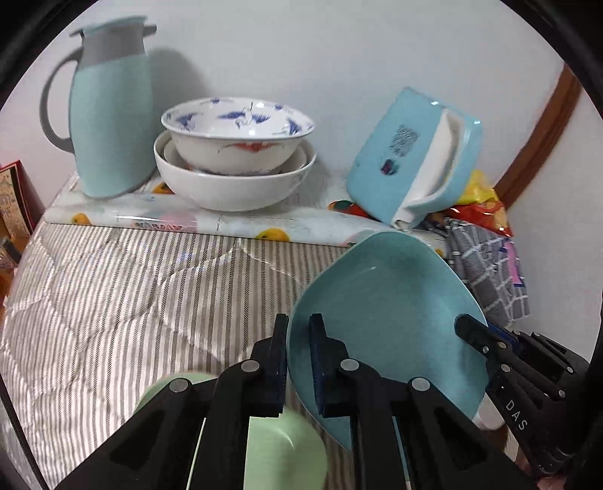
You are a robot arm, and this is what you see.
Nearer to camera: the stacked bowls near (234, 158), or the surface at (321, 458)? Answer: The surface at (321, 458)
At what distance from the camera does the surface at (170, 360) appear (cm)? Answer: 16 centimeters
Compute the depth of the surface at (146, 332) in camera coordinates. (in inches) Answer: 7 inches
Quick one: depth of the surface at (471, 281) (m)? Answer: 0.27 meters
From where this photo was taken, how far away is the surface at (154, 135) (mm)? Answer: 236 millimeters
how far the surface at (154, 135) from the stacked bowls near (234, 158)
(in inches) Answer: 6 inches
